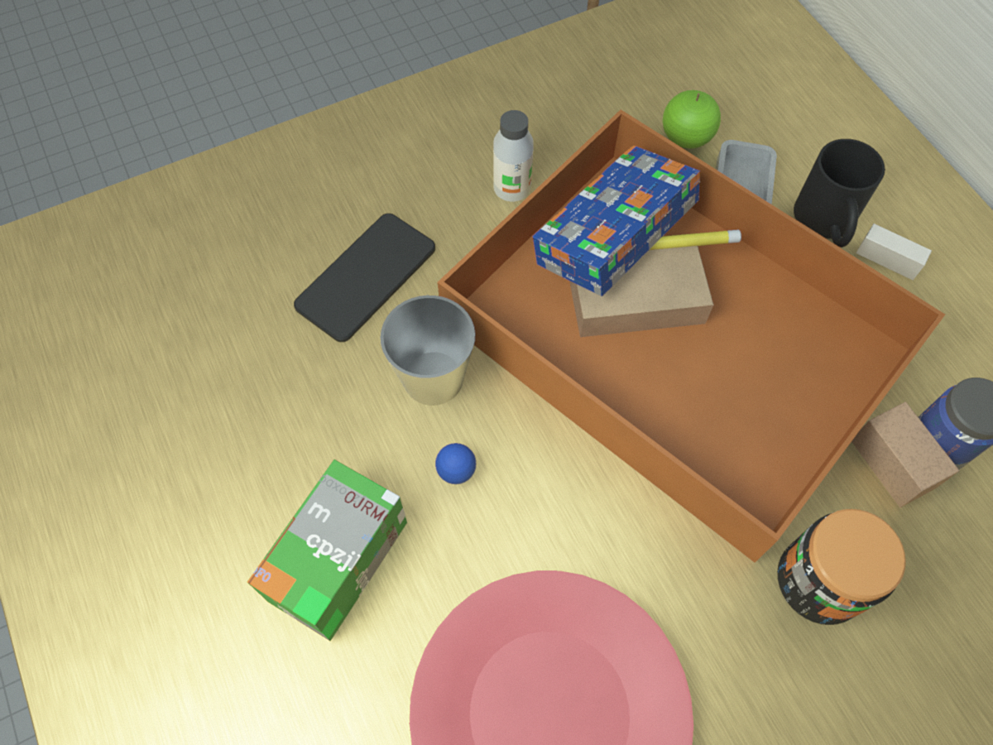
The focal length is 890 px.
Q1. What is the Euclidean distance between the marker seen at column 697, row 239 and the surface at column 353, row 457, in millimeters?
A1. Straight-line distance, the marker seen at column 697, row 239 to the surface at column 353, row 457: 419 mm.

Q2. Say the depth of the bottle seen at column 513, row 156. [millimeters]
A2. In camera coordinates, the bottle seen at column 513, row 156 has a depth of 953 mm.

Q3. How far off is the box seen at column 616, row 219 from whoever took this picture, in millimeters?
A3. Along the camera's viewing axis, the box seen at column 616, row 219 is 896 mm out.

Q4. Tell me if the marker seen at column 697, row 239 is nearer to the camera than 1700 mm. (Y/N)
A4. Y

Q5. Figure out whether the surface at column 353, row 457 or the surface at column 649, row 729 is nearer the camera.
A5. Measured from the camera, the closer of the surface at column 649, row 729 and the surface at column 353, row 457 is the surface at column 649, row 729.

